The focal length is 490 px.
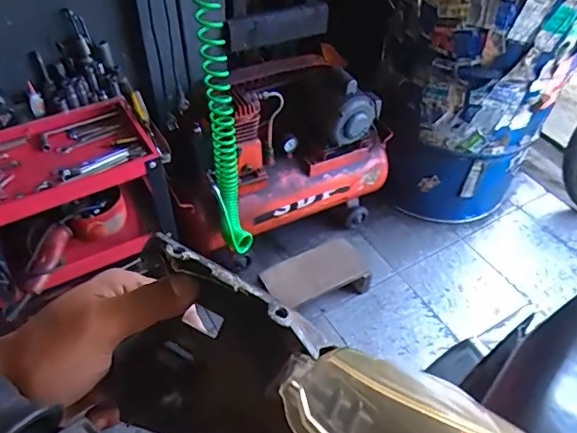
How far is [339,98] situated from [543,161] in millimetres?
1144

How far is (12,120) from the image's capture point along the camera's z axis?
1119 mm

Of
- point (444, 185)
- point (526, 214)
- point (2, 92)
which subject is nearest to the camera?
point (2, 92)

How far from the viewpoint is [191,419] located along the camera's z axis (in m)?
0.269

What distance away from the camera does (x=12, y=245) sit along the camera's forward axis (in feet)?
3.674

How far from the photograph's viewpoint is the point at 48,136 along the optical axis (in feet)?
3.741

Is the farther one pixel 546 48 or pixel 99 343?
pixel 546 48

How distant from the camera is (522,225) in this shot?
168.7 cm

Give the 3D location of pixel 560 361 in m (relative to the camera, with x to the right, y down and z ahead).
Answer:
(0.343, 0.183, 0.614)

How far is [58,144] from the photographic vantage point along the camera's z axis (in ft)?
3.711

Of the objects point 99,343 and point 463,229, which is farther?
point 463,229

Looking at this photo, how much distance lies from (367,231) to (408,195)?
0.183m

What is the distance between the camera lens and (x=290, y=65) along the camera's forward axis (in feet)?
4.436

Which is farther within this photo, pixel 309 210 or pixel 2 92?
pixel 309 210

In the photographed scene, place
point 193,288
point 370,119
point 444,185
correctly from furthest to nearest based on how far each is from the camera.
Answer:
point 444,185 > point 370,119 > point 193,288

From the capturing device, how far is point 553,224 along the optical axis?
1.731m

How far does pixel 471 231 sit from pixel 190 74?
3.484ft

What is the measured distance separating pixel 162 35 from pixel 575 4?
0.972 m

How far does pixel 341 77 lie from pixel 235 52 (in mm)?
309

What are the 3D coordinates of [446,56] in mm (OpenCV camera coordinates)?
(420, -425, 1296)

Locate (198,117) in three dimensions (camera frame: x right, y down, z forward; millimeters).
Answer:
(-228, -252, 1239)

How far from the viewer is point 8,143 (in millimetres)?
1083

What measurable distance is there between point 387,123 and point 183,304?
133.3 centimetres
